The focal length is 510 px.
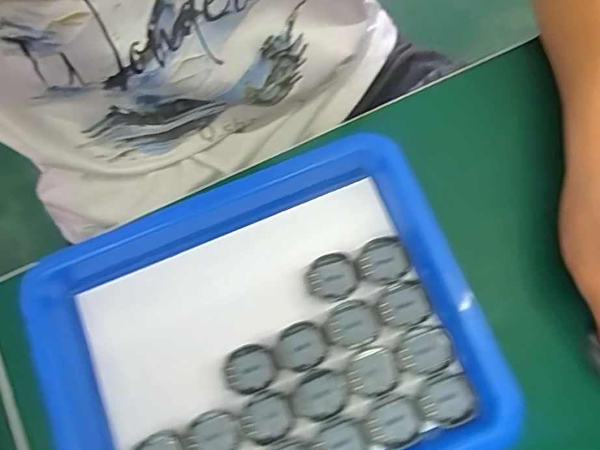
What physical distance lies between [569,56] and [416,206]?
0.381 ft

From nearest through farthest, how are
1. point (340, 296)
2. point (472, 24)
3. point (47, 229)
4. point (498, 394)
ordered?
point (498, 394) < point (340, 296) < point (472, 24) < point (47, 229)

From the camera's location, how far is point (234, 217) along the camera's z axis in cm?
30.5

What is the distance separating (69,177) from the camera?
39.1 cm

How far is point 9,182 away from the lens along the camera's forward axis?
47.82 inches

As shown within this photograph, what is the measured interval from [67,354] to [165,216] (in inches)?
3.66

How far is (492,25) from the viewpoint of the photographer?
1.030 meters

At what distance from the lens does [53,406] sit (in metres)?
0.255

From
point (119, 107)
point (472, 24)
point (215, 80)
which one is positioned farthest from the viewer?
point (472, 24)

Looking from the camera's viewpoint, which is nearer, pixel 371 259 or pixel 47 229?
pixel 371 259

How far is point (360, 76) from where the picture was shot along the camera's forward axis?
1.357 feet

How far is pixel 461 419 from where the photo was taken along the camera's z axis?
10.02 inches

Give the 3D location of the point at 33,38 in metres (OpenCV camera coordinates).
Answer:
(-0.128, -0.090, 0.245)

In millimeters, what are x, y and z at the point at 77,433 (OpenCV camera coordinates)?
(-113, 106, 257)

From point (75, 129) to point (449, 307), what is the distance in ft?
0.926

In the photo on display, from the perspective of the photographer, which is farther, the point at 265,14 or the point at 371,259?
the point at 265,14

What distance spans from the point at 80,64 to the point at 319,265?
0.165m

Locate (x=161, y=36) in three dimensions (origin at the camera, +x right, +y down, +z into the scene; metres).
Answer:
(-0.076, -0.104, 0.281)

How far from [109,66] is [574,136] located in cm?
24.7

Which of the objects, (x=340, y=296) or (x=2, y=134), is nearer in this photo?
(x=340, y=296)

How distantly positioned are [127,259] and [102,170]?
108 millimetres

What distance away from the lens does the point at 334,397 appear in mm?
262

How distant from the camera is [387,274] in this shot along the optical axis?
0.277m
